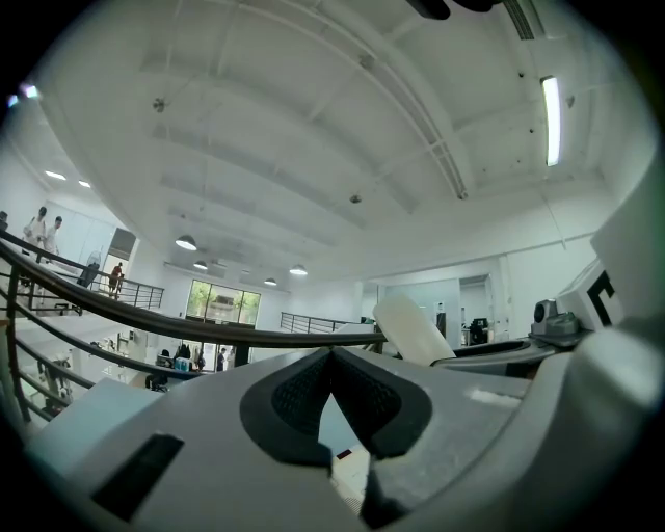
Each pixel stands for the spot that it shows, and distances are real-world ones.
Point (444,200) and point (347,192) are 2.21 m apart.
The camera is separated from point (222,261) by 6.08 m.
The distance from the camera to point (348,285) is 4.90 m.
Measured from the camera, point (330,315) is 5.15 m away.
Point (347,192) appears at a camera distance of 3.44 m.
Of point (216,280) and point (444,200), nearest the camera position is point (444,200).
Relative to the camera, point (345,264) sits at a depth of 4.79 m.
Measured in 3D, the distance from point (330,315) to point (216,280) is 5.12 m.
